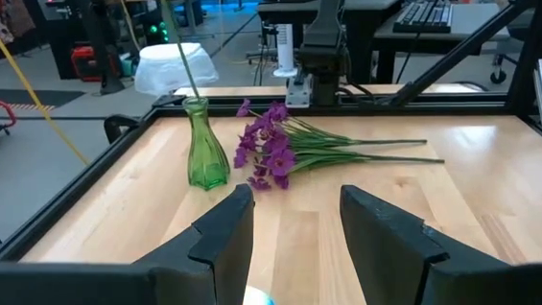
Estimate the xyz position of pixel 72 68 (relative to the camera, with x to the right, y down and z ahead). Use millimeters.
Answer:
(-2546, -1076, 3930)

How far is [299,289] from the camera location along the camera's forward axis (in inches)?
12.23

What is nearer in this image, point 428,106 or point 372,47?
point 428,106

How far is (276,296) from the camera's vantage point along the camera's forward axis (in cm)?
30.5

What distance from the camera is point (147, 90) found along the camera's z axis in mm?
2400

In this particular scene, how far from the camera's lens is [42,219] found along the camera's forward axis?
0.401 m

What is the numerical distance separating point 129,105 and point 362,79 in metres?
2.703

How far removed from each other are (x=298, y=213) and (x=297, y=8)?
0.890 meters

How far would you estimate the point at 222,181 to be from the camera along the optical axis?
0.463m

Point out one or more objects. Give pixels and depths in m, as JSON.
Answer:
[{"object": "green vase", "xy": [207, 146], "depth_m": 0.440}]

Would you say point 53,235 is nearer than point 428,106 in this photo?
Yes

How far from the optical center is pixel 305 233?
373 mm

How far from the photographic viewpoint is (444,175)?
451mm

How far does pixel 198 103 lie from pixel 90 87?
13.032 ft

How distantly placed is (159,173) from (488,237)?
0.460 meters

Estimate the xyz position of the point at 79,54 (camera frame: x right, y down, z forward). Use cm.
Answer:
(-226.2, -115.9, 361.2)

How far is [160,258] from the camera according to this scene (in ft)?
0.200

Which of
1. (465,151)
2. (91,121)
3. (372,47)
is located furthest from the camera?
(91,121)
